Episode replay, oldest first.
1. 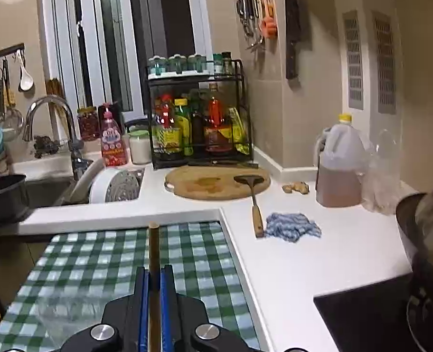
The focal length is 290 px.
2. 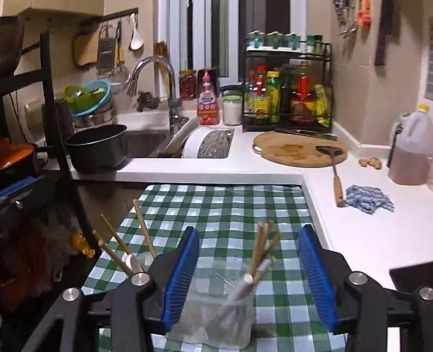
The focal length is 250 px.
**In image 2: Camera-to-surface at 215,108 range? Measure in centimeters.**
116.7 cm.

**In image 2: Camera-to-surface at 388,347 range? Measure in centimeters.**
21.1 cm.

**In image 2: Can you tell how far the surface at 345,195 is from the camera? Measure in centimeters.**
56.4 cm.

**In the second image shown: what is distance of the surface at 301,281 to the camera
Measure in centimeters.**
41.4 cm.

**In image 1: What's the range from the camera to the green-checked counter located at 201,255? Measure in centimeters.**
66.3 cm.

